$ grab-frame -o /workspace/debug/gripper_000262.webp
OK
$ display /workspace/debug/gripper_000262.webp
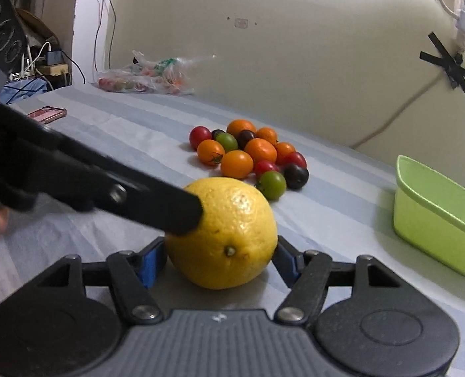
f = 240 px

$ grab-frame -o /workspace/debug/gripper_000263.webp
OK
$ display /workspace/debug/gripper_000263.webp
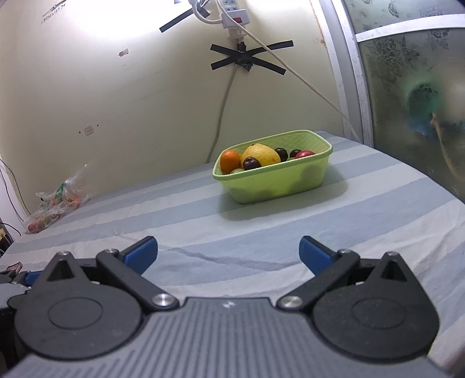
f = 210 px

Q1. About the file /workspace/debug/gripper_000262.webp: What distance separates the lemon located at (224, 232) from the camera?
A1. 10.3 cm.

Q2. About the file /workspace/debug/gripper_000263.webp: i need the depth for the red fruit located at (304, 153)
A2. 27.6 cm.

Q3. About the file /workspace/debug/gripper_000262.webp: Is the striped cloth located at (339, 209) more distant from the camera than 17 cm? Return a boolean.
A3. True

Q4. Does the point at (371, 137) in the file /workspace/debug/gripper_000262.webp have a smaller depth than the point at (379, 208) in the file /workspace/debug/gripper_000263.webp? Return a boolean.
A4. False

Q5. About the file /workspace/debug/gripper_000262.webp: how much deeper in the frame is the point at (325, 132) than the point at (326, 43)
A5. 8.6 cm.

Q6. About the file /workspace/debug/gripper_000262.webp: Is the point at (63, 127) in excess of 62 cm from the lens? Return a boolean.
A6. False

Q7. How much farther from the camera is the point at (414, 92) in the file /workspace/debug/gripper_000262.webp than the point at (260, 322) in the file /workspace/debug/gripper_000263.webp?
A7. 32.8 cm.

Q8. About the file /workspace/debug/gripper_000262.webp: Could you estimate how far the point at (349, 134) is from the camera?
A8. 49.0 cm.

